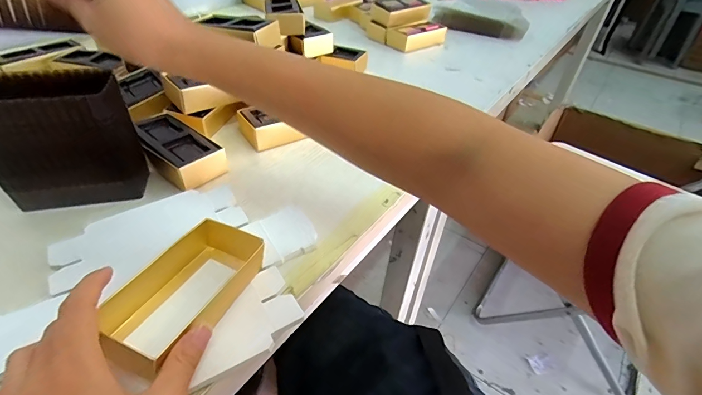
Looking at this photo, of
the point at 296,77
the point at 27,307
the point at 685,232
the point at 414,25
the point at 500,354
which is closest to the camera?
the point at 685,232

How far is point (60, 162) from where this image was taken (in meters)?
0.335

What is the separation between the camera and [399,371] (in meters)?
0.408

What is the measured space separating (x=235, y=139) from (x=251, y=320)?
25.3 centimetres

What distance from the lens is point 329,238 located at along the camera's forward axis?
35.8cm

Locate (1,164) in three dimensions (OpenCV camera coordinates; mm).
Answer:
(-301, -29, 325)

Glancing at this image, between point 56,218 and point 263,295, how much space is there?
0.757ft

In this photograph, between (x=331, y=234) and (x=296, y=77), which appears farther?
(x=331, y=234)

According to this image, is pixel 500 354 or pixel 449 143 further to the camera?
pixel 500 354

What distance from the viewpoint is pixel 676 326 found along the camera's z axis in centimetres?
17.0

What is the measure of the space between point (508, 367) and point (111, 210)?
3.378ft

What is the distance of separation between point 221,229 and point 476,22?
0.759m

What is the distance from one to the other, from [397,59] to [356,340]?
20.56 inches

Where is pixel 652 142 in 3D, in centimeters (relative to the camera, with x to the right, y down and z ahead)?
(100.5, -18.2, 125.8)

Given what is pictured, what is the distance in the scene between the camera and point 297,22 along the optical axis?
0.561 metres

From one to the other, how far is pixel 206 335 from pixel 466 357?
0.977m

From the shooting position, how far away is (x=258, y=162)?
43.5 cm

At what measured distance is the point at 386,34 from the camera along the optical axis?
73.6 cm

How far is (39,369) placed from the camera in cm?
18.7

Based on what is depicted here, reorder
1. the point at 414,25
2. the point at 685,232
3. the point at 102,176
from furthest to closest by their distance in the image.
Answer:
the point at 414,25 → the point at 102,176 → the point at 685,232

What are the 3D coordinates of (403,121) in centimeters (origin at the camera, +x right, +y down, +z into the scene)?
(3.4, -4.9, 24.2)

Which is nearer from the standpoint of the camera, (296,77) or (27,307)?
(296,77)

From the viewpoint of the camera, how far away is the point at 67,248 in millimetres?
324
